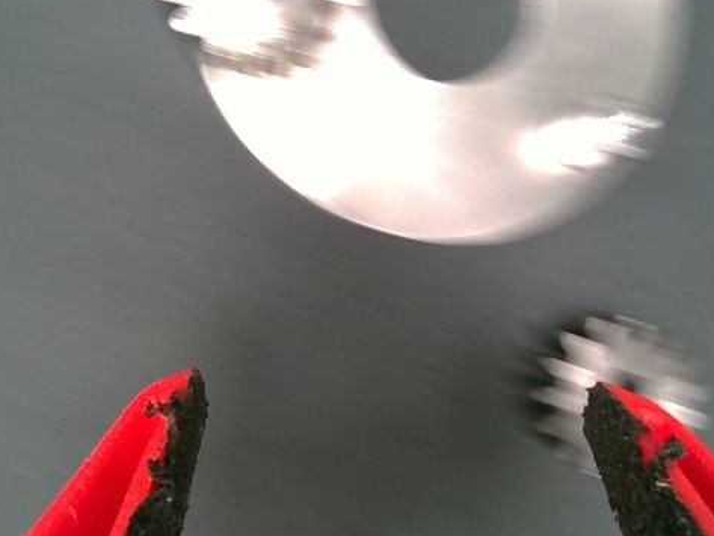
Please report the distance between the lens and the spot at (418, 59).
159 mm
Is the plate at pixel (453, 144) less than 200 mm out from the lens?
yes
What is the depth value of the spot at (513, 301)?
165 mm
What distance is the mounted gear at pixel (245, 6) from the camera at?
145 mm
Tell me the distance from the viewpoint to the spot at (2, 495).
142 mm
